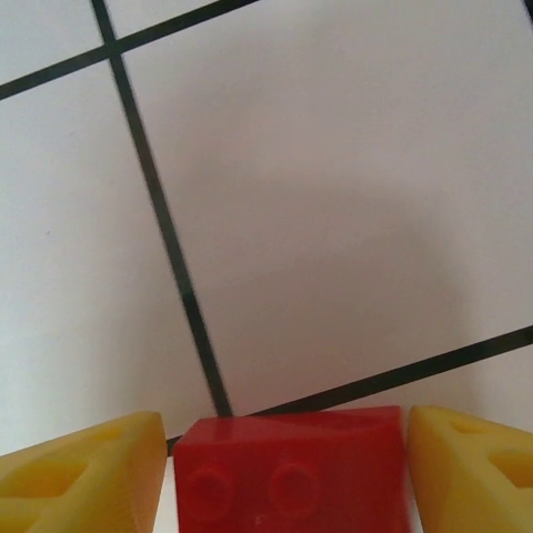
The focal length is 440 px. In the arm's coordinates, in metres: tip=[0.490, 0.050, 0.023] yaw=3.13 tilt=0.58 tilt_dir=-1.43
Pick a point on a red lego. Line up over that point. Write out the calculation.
Red lego: at (312, 472)
Where the gripper would land: (283, 433)
Error right in the picture: about 0.007 m
Error up in the picture: about -0.004 m
Picture right, in the arm's axes = (cos(yaw), sin(yaw)) = (cos(3.13), sin(3.13)) = (-1.000, 0.012)
Picture up, in the arm's axes = (-sin(yaw), cos(yaw)) = (-0.012, -1.000)
Move = error right * picture right + error up * picture up = 0.007 * (-1.000, 0.012) + (-0.004) * (-0.012, -1.000) = (-0.007, 0.004) m
New position = tip + move = (0.490, 0.050) + (-0.007, 0.004) = (0.483, 0.054) m
Distance to move = sqrt((-0.007)^2 + 0.004^2) = 0.008 m
Lined up before moving (within 0.02 m)? 0.008 < 0.02, so yes
